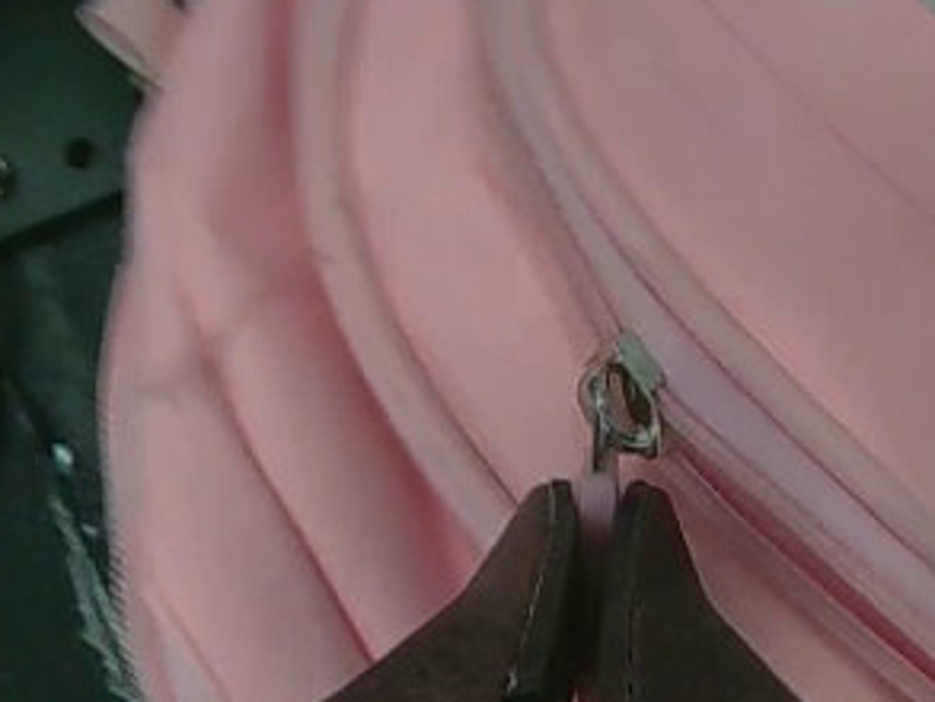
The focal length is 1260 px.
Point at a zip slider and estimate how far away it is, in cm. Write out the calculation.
Position in the image: (620, 403)
Opposite edges: (620, 336), (620, 454)
Size in pixels = 454 - 336 = 118 px
Real size ~ 1.4 cm
Depth = focal length * real size / size in pixels = 1260 * 1.4 / 118 = 14.9 cm
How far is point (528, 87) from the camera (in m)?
0.149
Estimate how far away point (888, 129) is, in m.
0.153
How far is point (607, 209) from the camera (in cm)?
14.5
